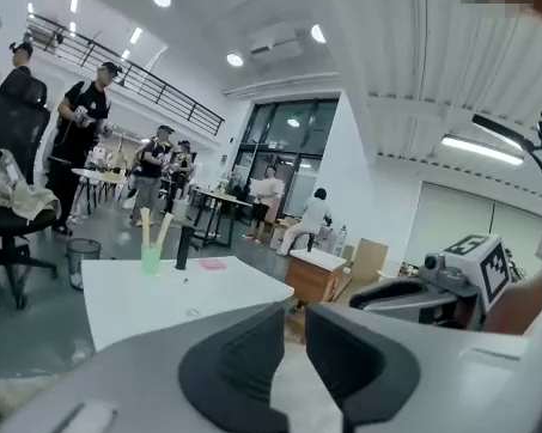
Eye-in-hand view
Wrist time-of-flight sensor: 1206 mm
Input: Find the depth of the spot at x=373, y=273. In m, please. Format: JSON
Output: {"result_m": 3.23}
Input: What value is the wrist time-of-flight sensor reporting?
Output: 1206 mm
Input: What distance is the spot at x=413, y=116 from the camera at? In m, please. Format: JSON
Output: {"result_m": 1.65}
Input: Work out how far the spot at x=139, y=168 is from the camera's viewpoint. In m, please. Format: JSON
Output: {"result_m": 2.23}
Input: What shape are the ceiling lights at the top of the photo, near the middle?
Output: They are round.
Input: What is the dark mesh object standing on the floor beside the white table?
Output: It is a wastebasket.
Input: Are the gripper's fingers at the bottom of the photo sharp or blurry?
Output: Rather blurry
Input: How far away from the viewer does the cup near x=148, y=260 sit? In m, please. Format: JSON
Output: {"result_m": 0.56}
